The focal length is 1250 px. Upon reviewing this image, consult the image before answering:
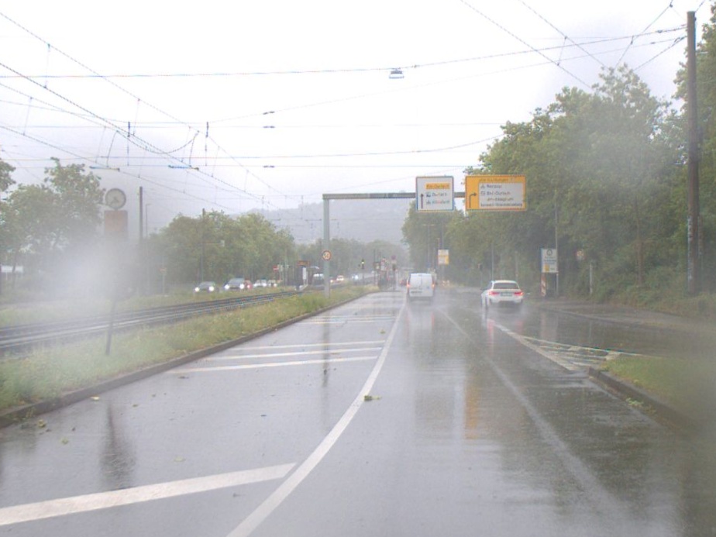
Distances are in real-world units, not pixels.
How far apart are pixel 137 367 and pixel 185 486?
10267mm

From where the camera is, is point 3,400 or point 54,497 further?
point 3,400

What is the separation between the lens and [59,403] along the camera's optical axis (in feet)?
48.3

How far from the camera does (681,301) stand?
4939 cm

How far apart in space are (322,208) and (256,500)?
2583 inches

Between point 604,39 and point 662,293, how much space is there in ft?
72.3

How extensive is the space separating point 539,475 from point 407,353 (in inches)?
407

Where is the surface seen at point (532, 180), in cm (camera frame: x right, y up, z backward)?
(1029, 500, -7328)

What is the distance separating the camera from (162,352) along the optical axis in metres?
21.8

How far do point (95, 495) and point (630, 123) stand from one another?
53940mm

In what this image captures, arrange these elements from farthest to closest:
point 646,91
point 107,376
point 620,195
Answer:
point 620,195 > point 646,91 > point 107,376

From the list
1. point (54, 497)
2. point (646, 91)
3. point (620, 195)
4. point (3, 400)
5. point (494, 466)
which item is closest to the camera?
point (54, 497)

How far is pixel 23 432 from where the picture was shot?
42.6 ft

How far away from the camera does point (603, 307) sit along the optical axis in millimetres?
72782

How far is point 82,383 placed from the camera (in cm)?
1624

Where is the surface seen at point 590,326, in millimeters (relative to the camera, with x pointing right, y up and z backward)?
(13687, -3287, -73043)

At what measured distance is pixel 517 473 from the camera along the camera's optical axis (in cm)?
7303

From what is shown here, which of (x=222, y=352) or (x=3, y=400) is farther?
(x=222, y=352)

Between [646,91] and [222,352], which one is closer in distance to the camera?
[222,352]

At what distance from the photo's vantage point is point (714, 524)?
775 centimetres

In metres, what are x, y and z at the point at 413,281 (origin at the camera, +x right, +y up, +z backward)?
(3.31, -0.75, -74.29)

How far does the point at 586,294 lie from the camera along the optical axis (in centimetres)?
7549

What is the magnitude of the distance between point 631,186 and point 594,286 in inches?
598
